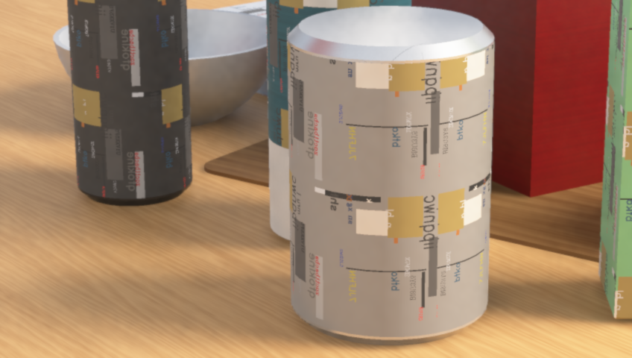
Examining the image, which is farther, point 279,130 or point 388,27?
point 279,130

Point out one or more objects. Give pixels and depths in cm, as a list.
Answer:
- can [390,172]: 56.2 cm

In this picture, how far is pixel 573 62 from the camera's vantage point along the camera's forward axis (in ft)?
2.391

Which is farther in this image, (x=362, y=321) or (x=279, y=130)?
(x=279, y=130)

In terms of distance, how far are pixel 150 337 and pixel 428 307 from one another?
102 mm

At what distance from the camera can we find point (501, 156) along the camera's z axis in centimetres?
75.0

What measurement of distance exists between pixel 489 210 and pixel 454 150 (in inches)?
1.59

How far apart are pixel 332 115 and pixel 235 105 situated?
29.3 cm

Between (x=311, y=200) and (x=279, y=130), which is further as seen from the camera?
(x=279, y=130)

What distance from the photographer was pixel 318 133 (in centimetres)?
56.9

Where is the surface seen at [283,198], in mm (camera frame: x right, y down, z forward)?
(-14, 8, 683)

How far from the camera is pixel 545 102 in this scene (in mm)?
726

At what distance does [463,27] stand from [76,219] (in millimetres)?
223

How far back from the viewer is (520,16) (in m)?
0.721

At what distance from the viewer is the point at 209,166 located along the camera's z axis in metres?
0.785

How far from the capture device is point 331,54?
21.92 inches

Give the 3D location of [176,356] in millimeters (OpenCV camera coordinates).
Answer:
(-50, 63, 579)

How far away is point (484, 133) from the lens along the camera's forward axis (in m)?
0.578
